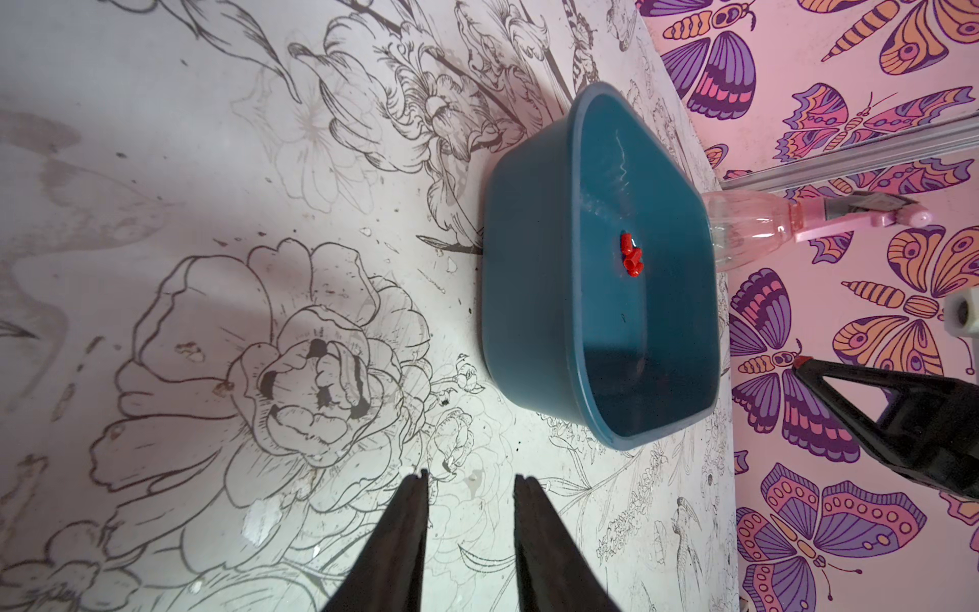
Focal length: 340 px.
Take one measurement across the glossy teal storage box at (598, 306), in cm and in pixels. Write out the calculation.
True span ≈ 14.5 cm
Endpoints: (586, 88), (606, 445)
Apparent span = √((606 − 586)² + (445 − 88)²) = 358 px
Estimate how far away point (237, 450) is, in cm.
11.0
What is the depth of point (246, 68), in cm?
12.0
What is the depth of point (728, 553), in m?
0.526
